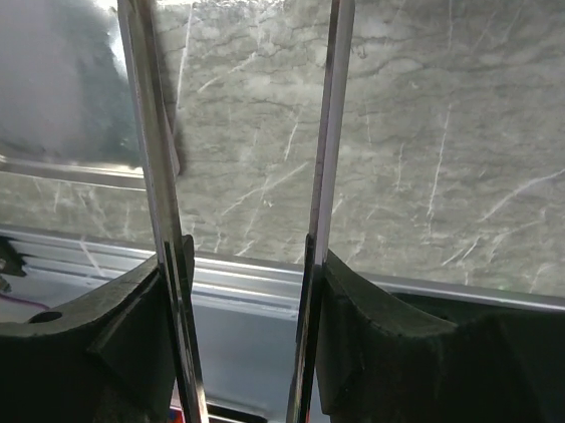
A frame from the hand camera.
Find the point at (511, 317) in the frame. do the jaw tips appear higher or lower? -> In the frame, the jaw tips appear higher than the point at (511, 317).
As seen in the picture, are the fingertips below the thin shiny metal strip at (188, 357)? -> No.
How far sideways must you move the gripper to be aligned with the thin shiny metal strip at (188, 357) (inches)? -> It comes to 0.6 inches to the left.
